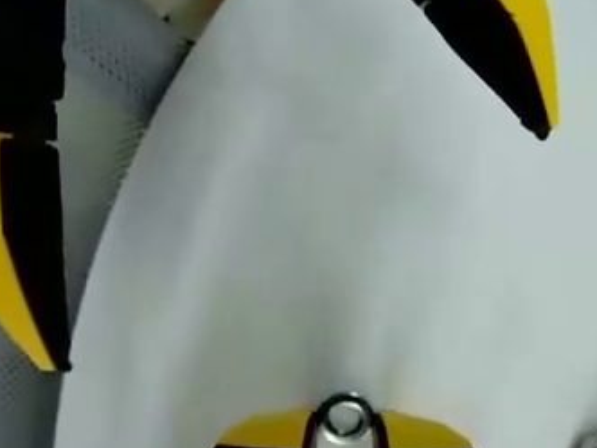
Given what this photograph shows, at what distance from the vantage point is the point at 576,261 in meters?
0.123

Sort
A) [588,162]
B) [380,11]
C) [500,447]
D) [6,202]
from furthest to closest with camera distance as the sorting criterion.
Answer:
1. [380,11]
2. [588,162]
3. [500,447]
4. [6,202]

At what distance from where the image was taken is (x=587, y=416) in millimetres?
106

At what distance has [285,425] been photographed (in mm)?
92

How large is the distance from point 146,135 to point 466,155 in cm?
13.4

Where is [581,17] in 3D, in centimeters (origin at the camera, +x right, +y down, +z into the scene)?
(16.4, -12.8, 15.5)

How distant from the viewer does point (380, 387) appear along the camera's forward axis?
120 mm

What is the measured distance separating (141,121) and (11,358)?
4.92 inches

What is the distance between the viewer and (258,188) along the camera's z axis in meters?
0.143

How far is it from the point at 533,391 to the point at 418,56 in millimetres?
147

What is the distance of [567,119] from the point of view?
0.139 meters

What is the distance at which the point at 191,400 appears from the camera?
12.5cm

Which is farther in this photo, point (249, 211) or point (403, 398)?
point (249, 211)

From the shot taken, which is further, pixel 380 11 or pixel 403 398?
pixel 380 11

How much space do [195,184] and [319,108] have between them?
0.189 feet

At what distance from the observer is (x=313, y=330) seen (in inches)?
5.04

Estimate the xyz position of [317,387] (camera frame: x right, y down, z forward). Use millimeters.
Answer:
(6, 56, 123)

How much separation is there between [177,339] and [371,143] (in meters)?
0.104

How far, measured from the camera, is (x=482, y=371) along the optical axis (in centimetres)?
11.8

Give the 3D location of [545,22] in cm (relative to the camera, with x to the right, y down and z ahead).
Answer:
(5.9, -5.1, 7.0)

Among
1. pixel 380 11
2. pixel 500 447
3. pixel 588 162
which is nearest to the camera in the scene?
pixel 500 447

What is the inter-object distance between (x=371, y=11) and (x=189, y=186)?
117mm

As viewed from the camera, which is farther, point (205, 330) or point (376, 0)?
point (376, 0)
